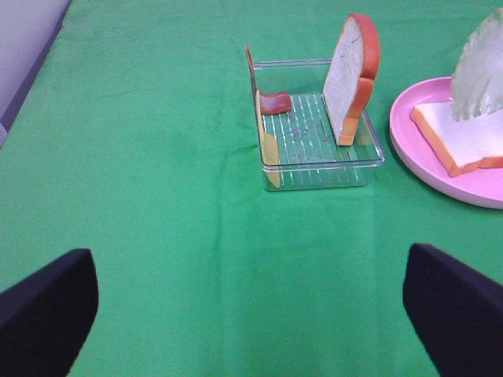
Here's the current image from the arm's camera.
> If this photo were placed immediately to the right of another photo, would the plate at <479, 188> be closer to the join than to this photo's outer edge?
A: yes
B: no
B: no
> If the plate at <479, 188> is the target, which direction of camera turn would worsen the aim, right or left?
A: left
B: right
A: left
